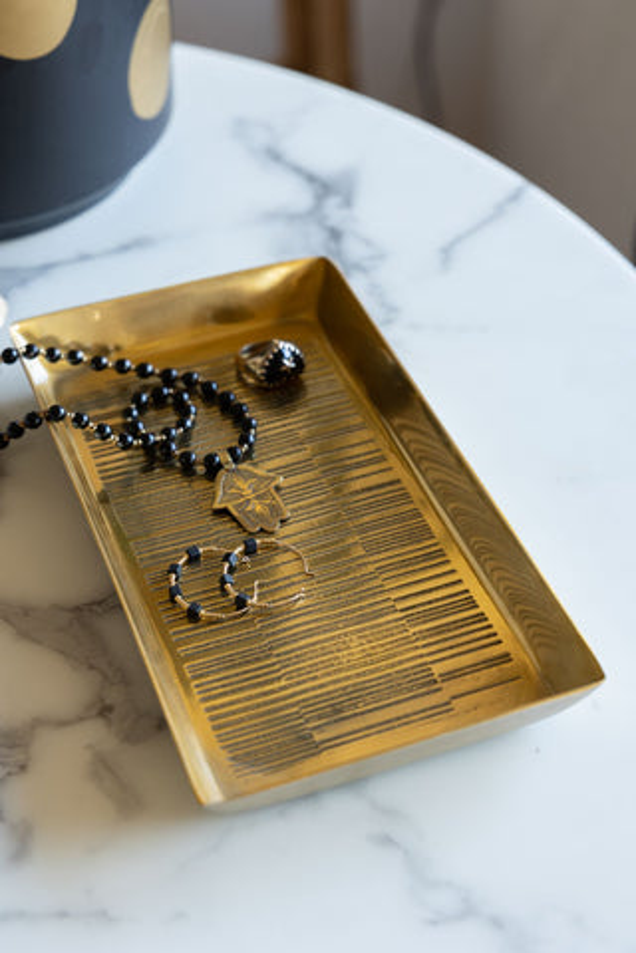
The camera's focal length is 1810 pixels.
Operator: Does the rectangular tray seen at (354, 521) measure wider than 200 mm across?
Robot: no
